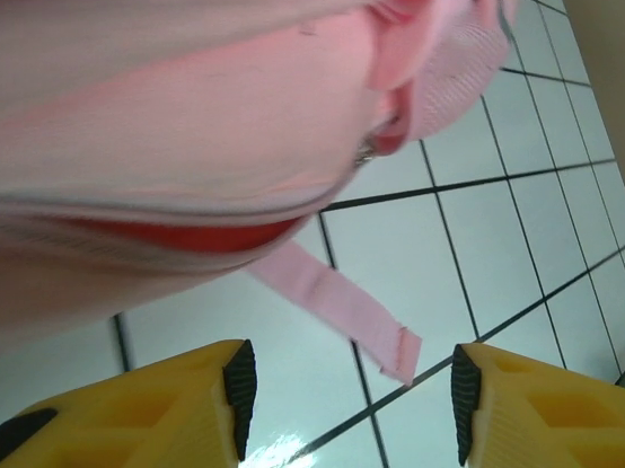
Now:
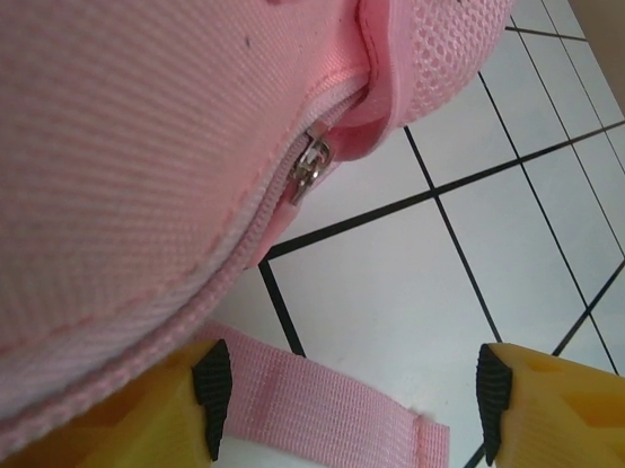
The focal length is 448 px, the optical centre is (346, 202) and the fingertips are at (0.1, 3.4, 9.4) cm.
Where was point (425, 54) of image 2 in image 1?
[430, 104]
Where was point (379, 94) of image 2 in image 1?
[403, 121]
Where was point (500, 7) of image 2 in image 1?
[482, 77]
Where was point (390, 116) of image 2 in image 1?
[408, 134]
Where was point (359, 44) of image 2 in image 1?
[392, 98]
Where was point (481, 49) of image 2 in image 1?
[467, 102]
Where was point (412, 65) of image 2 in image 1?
[422, 109]
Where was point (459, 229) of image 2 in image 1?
[451, 220]
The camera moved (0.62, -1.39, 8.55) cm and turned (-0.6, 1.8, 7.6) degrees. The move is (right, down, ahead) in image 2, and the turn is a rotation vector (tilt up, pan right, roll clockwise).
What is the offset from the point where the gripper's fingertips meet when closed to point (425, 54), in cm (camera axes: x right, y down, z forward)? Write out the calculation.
Match in image 1: (430, 104)
Lens distortion: small
With the camera's turn undone = (430, 104) rotated by (0.6, -1.8, -7.6) degrees = (402, 90)
Parallax in y = 90 - 54 = 36 px
Pixels from centre = 90 - 202 = -112 px
Depth = (focal length · move down - pixels from centre · move ahead) / parallax = (448 · (-1.39) - (-112) · 8.55) / 36 = (-622.72 - (-957.6)) / 36 = 334.88 / 36 = 9.3 cm
Right of the camera = (x - centre x) · depth / focal length = (425 - 346) · 9.3 / 448 = 1.6 cm
Down from the camera = (y - centre y) · depth / focal length = (54 - 202) · 9.3 / 448 = -3.1 cm
From the fingertips = (right, down, depth) - fingertips = (1.6, -3.1, 9.3) - (0.1, 3.4, 9.4) = (1.5, -6.5, -0.1) cm
Between the fingers? no
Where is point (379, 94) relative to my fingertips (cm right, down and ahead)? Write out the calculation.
Match in image 1: (403, 121)
Lens distortion: small
With the camera's turn undone = (403, 121) rotated by (0.6, -1.8, -7.6) degrees = (377, 111)
Parallax in y = 111 - 94 = 17 px
Pixels from centre = 111 - 202 = -91 px
Depth = (focal length · move down - pixels from centre · move ahead) / parallax = (448 · (-1.39) - (-91) · 8.55) / 17 = (-622.72 - (-778.05)) / 17 = 155.33 / 17 = 9.1 cm
Right of the camera = (x - centre x) · depth / focal length = (379 - 346) · 9.1 / 448 = 0.7 cm
Down from the camera = (y - centre y) · depth / focal length = (94 - 202) · 9.1 / 448 = -2.2 cm
From the fingertips = (right, down, depth) - fingertips = (0.7, -2.2, 9.1) - (0.1, 3.4, 9.4) = (0.6, -5.6, -0.3) cm
Between the fingers? no
